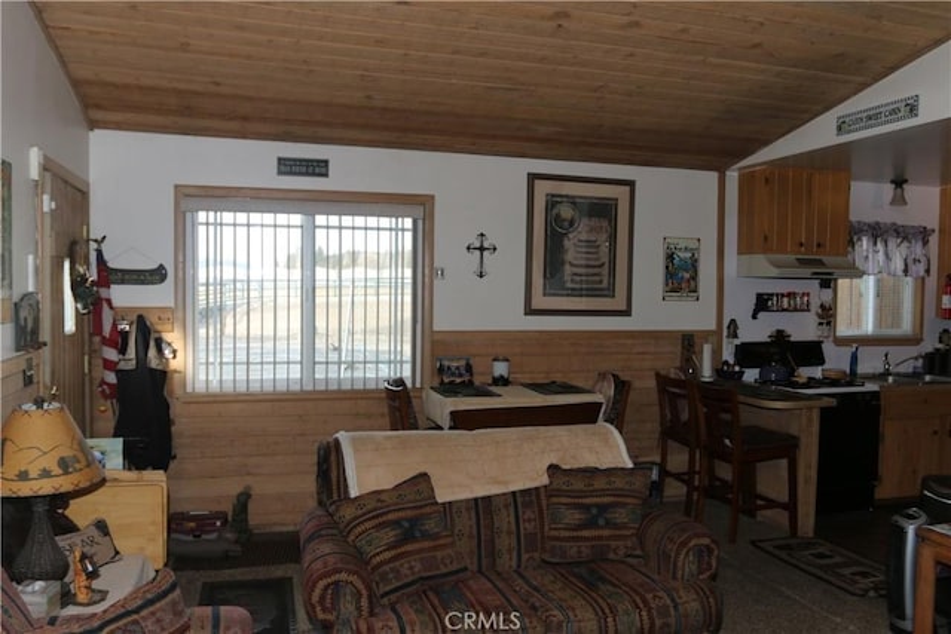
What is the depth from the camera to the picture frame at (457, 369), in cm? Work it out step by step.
Edges: (436, 371), (473, 371)
True span across the view ≈ 24.2 cm
Span in the image = 473 - 436 = 37 px
Focal length ≈ 780 px
Distance = focal length × true span / span in the image = 780 × 24.2 / 37 = 510.2 cm
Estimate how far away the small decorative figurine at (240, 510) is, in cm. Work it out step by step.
Edges: (244, 486), (243, 544)
True span across the view ≈ 34.1 cm
Span in the image = √((244 - 243)² + (544 - 486)²) = 58 px
Distance = focal length × true span / span in the image = 780 × 34.1 / 58 = 458.6 cm
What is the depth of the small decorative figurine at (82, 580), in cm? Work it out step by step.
Edges: (79, 547), (84, 605)
True span across the view ≈ 18.4 cm
Span in the image = √((84 - 79)² + (605 - 547)²) = 58 px
Distance = focal length × true span / span in the image = 780 × 18.4 / 58 = 247.4 cm
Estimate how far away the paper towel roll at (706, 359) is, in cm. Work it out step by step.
Edges: (707, 342), (707, 380)
True span across the view ≈ 26.8 cm
Span in the image = 380 - 342 = 38 px
Distance = focal length × true span / span in the image = 780 × 26.8 / 38 = 550.1 cm
